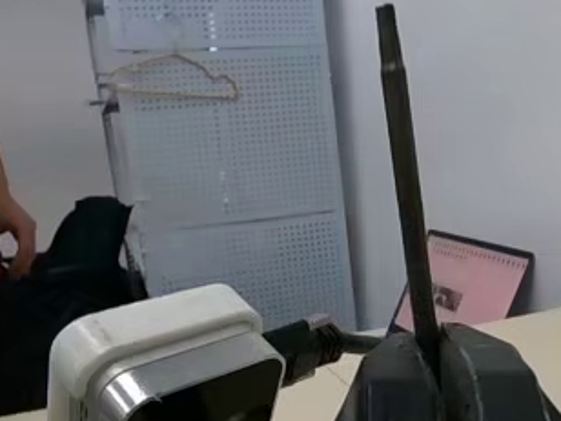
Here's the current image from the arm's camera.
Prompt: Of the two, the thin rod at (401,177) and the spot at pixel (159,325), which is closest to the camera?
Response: The thin rod at (401,177)

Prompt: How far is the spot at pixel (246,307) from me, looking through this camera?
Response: 17.2 cm

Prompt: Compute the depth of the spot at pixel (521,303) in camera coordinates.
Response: 103.8 cm

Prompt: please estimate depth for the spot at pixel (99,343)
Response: 14.9 cm

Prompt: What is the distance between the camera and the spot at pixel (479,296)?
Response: 107.4 cm

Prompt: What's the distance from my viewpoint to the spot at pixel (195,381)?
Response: 14.9 cm

